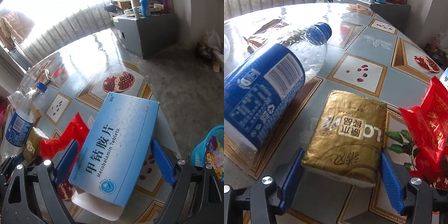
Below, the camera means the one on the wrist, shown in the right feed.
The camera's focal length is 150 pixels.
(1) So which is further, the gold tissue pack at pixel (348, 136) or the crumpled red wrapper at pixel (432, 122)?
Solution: crumpled red wrapper
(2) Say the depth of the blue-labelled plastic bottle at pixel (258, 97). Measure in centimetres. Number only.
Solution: 9.6
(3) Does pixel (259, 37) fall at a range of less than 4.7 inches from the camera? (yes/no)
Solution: No.
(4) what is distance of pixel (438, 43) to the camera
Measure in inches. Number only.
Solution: 41.8
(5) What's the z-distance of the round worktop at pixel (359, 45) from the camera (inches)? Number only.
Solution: 9.2
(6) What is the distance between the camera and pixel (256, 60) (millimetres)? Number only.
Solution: 100
